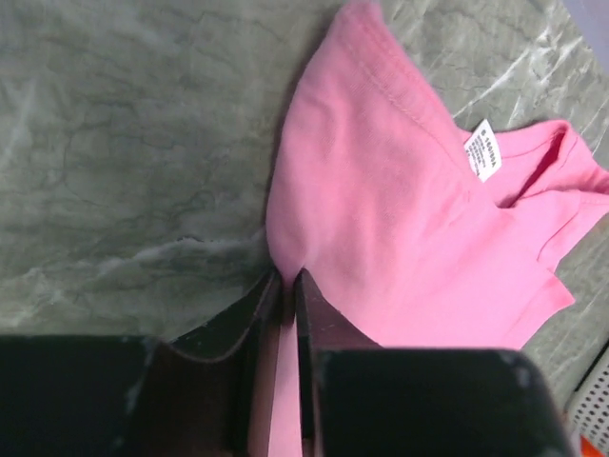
1. Tell me whether the pink cloth near (434, 257) sits left of the fingers.
no
2. How far does the hand need to go straight ahead to be even with the pink cloth near (434, 257)? Use cm.
Estimated 3.4 centimetres.
